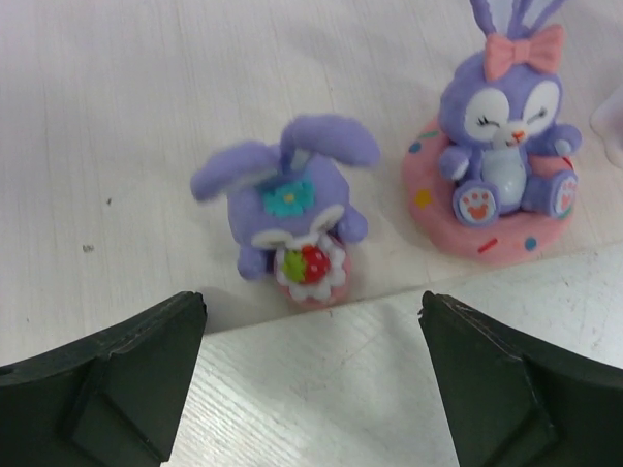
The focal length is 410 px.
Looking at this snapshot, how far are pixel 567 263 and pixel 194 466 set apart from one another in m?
0.220

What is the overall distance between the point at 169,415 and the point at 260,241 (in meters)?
0.057

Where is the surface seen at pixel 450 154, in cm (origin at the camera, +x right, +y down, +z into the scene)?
(4.4, -2.5, 12.8)

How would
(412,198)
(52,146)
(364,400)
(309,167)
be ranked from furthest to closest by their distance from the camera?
1. (364,400)
2. (52,146)
3. (412,198)
4. (309,167)

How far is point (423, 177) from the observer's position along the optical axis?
0.463 feet

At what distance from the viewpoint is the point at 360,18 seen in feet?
0.588

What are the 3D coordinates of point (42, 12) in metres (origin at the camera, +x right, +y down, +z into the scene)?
(-0.124, -0.102, 0.187)

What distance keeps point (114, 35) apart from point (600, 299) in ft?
0.895

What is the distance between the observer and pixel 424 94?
0.170 m

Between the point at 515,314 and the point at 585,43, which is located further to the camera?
the point at 515,314

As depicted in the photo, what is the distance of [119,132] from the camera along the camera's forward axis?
0.172m

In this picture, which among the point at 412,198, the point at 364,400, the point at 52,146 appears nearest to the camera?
the point at 412,198

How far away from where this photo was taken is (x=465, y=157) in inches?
4.96

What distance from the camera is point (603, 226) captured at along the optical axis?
15.5 cm

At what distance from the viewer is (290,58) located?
0.578ft

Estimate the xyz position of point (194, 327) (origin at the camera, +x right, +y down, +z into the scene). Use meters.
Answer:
(-0.040, 0.032, 0.139)

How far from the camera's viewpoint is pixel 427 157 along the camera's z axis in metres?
0.142

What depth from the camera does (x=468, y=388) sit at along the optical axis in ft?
0.345

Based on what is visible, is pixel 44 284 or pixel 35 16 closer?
pixel 44 284

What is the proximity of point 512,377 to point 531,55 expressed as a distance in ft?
0.287

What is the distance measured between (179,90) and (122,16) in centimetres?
4.9

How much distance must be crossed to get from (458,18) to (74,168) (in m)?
0.177
